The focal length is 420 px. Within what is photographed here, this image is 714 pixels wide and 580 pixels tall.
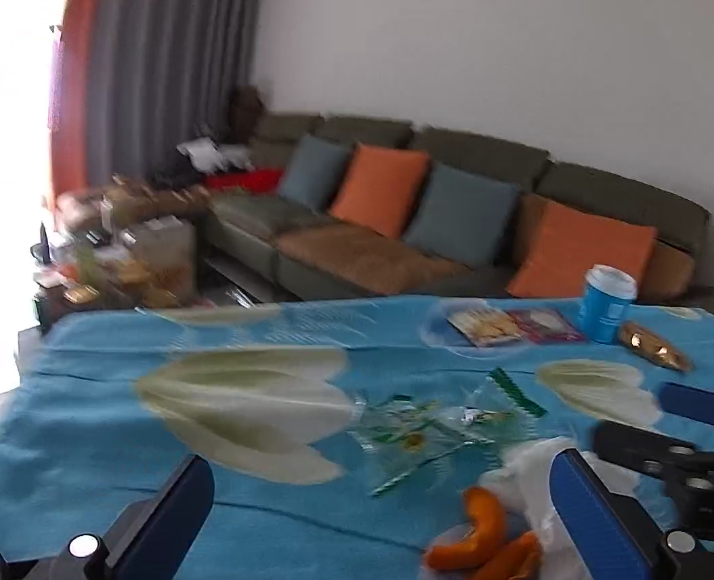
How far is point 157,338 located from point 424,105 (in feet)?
7.548

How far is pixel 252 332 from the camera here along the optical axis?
35.4 cm

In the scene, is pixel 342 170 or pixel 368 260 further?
pixel 342 170

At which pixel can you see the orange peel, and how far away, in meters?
(502, 569), 0.154 meters

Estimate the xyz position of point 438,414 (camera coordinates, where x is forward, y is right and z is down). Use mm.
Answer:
(275, 56, 85)

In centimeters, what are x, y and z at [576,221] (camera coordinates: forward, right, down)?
(134.3, 78.2, -26.4)

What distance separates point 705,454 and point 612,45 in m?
2.033

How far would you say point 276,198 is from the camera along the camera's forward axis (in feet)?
7.753

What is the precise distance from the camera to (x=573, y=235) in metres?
1.335

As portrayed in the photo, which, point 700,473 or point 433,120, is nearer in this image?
point 700,473

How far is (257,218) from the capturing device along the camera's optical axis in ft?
6.478

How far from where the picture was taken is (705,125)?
1.175 metres

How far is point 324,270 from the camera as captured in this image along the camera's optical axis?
1543 millimetres

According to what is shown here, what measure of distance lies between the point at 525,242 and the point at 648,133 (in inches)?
31.08

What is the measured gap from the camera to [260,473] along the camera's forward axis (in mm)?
214

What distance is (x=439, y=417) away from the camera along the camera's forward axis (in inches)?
10.67

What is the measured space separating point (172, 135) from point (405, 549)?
3932 mm
